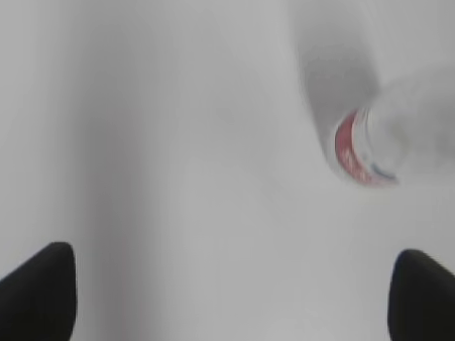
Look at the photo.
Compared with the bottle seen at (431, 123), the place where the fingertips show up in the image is lower.
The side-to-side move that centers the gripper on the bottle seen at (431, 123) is 10 centimetres to the right.
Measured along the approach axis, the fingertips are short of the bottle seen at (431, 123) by 14 centimetres.
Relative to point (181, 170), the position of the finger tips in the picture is lower.
